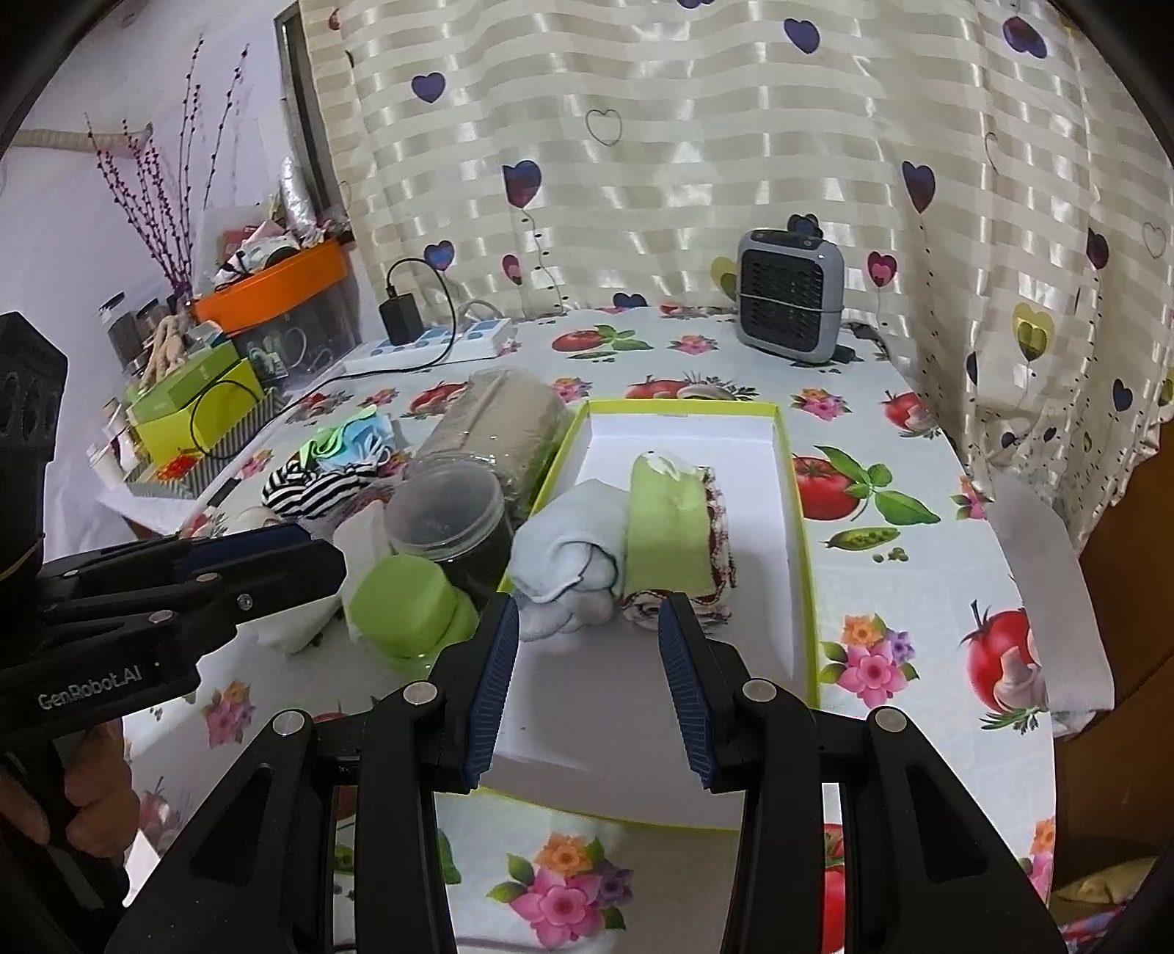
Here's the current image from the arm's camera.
Pushing the grey heater to the green roll moves it, in depth from the camera, closer
compared to the grey heater, the crumpled white cloth seen at (572, 550) is more to the left in this shot.
Pushing the crumpled white cloth seen at (572, 550) to the grey heater moves it, in depth from the camera, farther
Along the image's vertical axis, the crumpled white cloth seen at (572, 550) is displaced from the grey heater in this direction: down.
The green roll is the target; the vertical direction the grey heater needs to travel in the image is down.
